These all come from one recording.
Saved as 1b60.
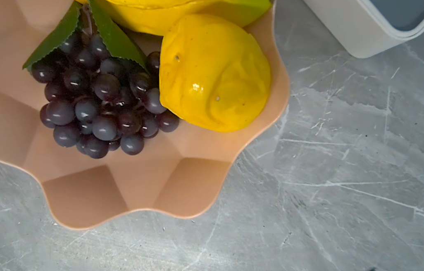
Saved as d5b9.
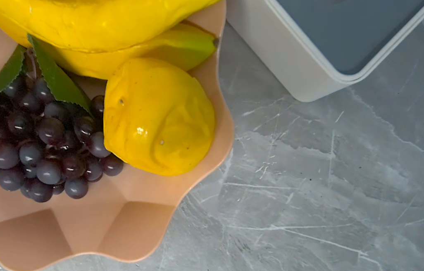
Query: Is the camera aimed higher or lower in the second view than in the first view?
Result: Higher
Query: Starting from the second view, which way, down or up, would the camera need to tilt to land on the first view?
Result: Down
